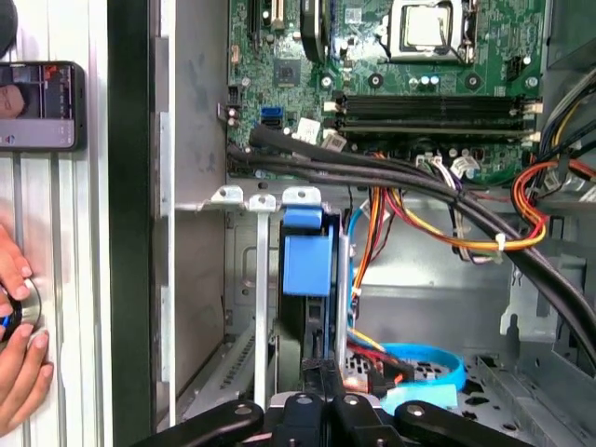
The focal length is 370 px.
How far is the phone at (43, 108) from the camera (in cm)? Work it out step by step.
Physical span ≈ 7.9 cm
Edges: (43, 61), (43, 151)
Span in pixels = 151 - 61 = 90 px
Depth = focal length * physical span / span in pixels = 370 * 7.9 / 90 = 32.5 cm
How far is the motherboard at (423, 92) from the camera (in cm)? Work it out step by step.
Physical span ≈ 24.3 cm
Edges: (228, 92), (539, 92)
Span in pixels = 539 - 228 = 311 px
Depth = focal length * physical span / span in pixels = 370 * 24.3 / 311 = 28.9 cm
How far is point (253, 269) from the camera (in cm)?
32.8
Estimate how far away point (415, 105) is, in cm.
28.3
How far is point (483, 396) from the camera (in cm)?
25.9
